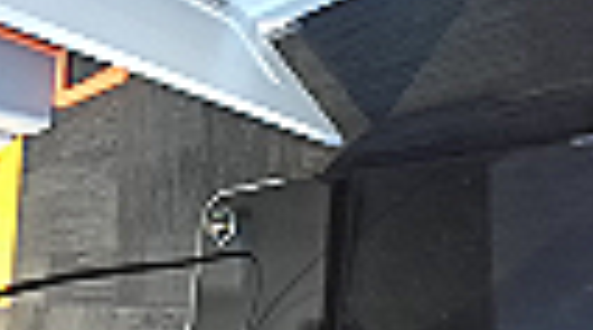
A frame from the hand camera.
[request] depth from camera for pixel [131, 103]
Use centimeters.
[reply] 131.2
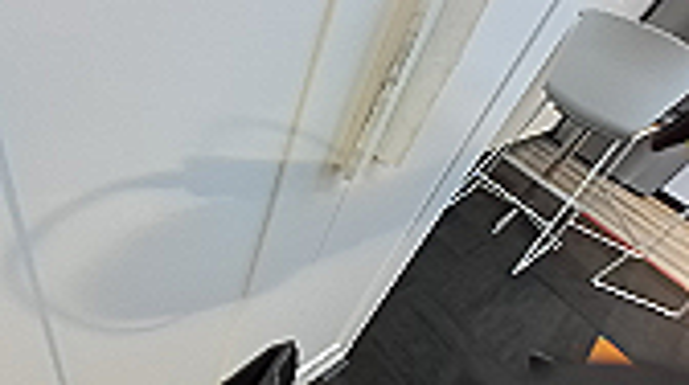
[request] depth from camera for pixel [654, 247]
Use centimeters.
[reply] 238.1
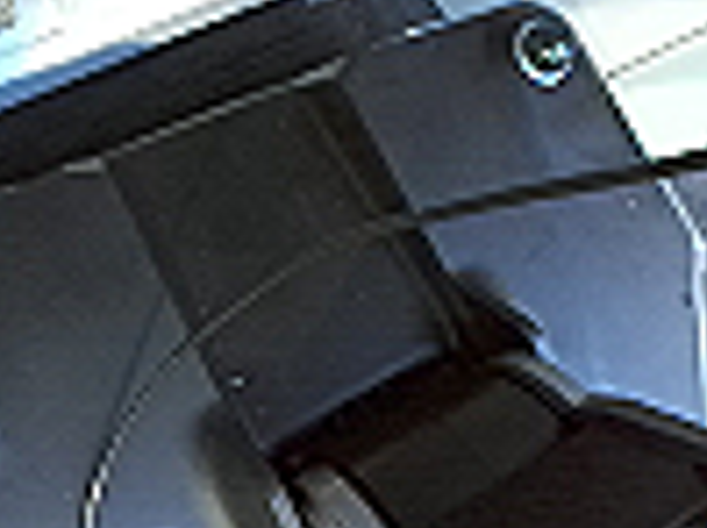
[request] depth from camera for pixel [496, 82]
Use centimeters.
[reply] 56.2
